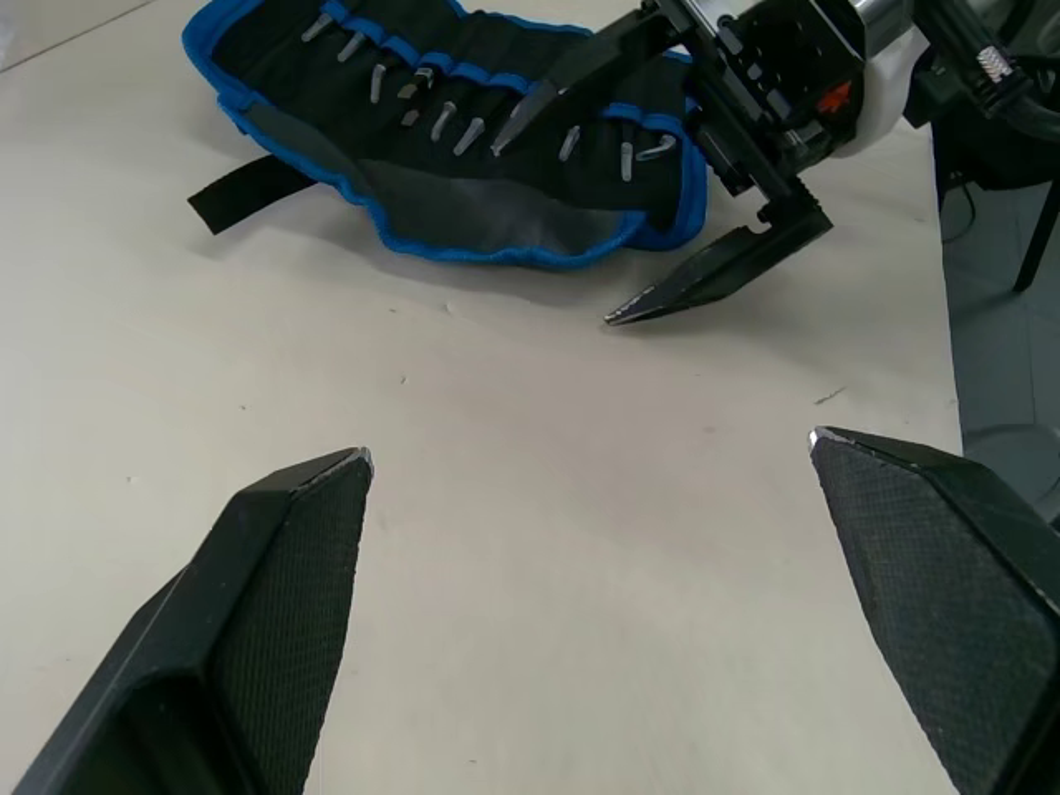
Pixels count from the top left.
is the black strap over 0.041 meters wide no
